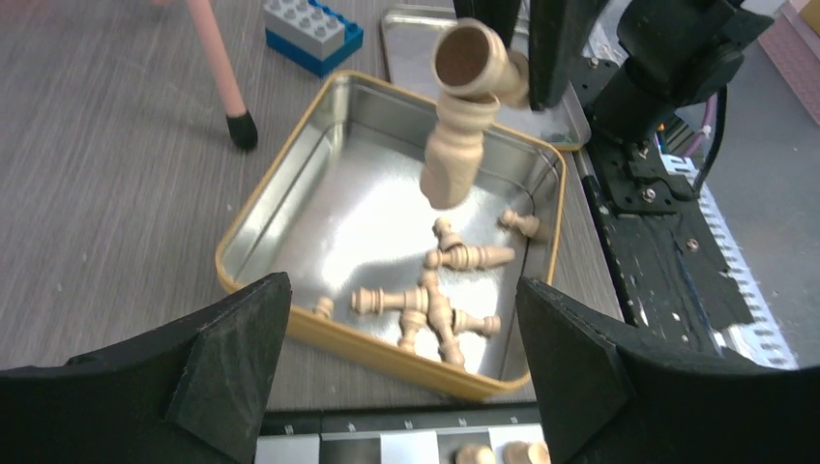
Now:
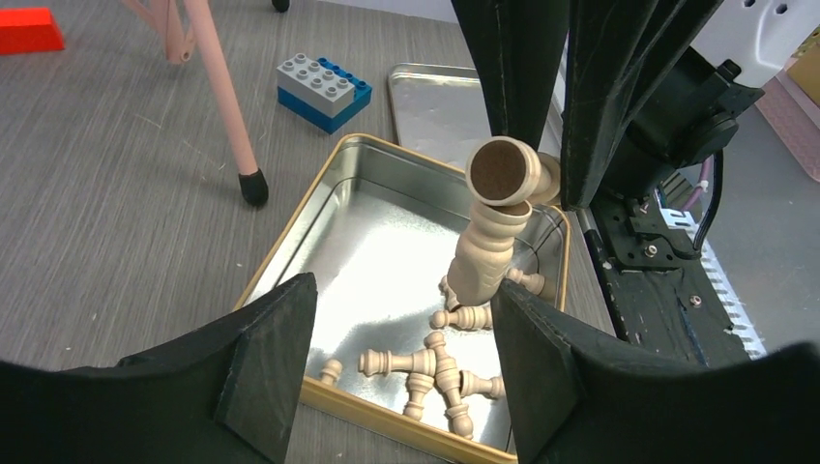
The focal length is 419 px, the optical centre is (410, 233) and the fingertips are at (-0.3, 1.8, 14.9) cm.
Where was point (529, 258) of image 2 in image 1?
[525, 202]
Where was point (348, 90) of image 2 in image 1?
[338, 30]
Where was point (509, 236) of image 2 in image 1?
[476, 131]
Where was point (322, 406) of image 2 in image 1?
[315, 342]
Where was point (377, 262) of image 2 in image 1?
[370, 205]
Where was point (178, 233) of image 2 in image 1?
[166, 176]
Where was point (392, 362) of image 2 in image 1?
[384, 299]
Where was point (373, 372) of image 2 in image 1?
[365, 310]
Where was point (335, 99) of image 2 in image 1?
[324, 39]
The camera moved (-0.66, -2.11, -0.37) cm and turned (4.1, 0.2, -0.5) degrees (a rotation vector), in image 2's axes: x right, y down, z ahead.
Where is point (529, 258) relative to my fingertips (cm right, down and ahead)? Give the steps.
In image 1: (525, 202)
Lens distortion: small
Without the rotation = (525, 202) rotated by (-4.1, -0.2, 0.5) degrees = (523, 233)
Parallax in y = 233 − 258 = -25 px
Pixels from centre = 233 − 233 = 0 px
Depth = (focal length × move down − pixels from centre × move ahead) / parallax = (419 × (-2.11) − 0 × (-0.37)) / (-25) = (-884.09 − 0) / (-25) = -884.09 / (-25) = 35.4 cm
Right of the camera = (x − centre x) × depth / focal length = (529 − 410) × 35.4 / 419 = 10.1 cm
Down from the camera = (y − centre y) × depth / focal length = (258 − 233) × 35.4 / 419 = 2.1 cm
From the fingertips = (right, down, depth) − fingertips = (10.1, 2.1, 35.4) − (-0.3, 1.8, 14.9) = (10.4, 0.3, 20.5) cm
Between the fingers? no
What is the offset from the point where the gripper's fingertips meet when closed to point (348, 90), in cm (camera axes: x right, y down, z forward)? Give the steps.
In image 1: (338, 30)
Lens distortion: small
Without the rotation = (338, 30) rotated by (-4.1, -0.2, 0.5) degrees = (340, 65)
Parallax in y = 65 − 90 = -25 px
Pixels from centre = 65 − 233 = -168 px
Depth = (focal length × move down − pixels from centre × move ahead) / parallax = (419 × (-2.11) − (-168) × (-0.37)) / (-25) = (-884.09 − 62.16) / (-25) = -946.25 / (-25) = 37.9 cm
Right of the camera = (x − centre x) × depth / focal length = (348 − 410) × 37.9 / 419 = -5.6 cm
Down from the camera = (y − centre y) × depth / focal length = (90 − 233) × 37.9 / 419 = -12.9 cm
From the fingertips = (right, down, depth) − fingertips = (-5.6, -12.9, 37.9) − (-0.3, 1.8, 14.9) = (-5.3, -14.7, 23.0) cm
Between the fingers? no
